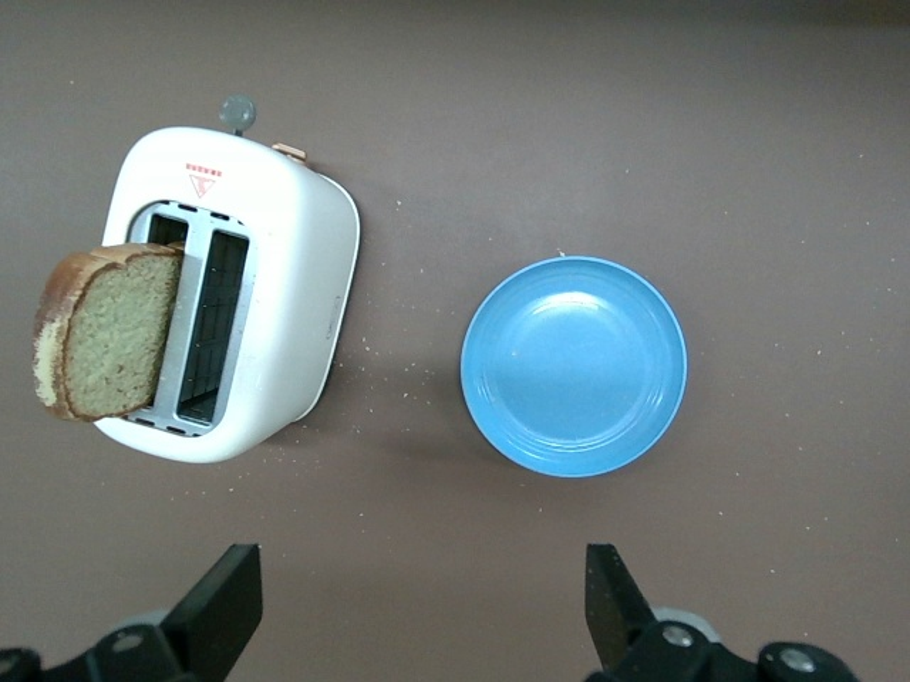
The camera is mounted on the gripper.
Getting the TCP in line with the blue plate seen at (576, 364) takes 0.115 metres right and 0.017 metres up.
Lining my fingers up with the white toaster takes a sideways move of 0.106 metres left.
Moving straight along its axis, the tool tip reaches the level of the blue plate after 0.339 metres.
Relative to where the jaws point in the wrist view, the white toaster is 0.058 metres up.
The approach depth from the fingertips to the white toaster is about 0.208 metres.
